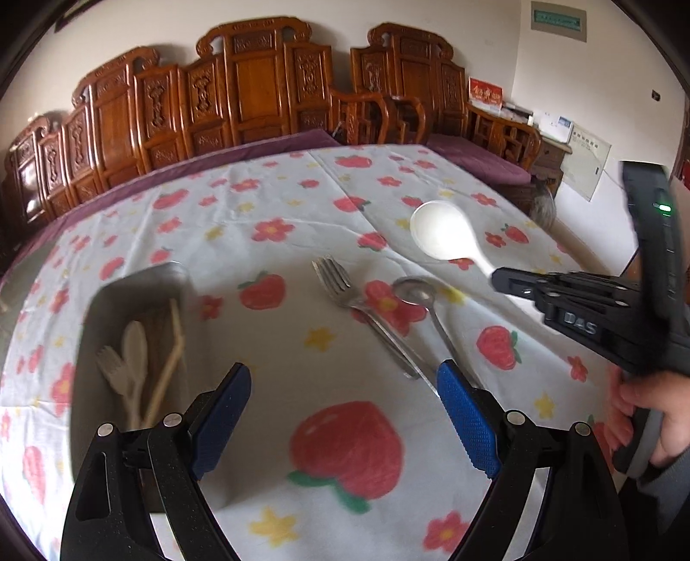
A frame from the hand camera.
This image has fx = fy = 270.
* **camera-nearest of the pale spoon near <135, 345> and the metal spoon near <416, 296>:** the pale spoon
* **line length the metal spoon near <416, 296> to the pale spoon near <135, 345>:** 0.28m
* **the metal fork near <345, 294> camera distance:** 0.26m
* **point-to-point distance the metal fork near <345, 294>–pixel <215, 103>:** 1.16m
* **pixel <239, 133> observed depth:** 0.96m
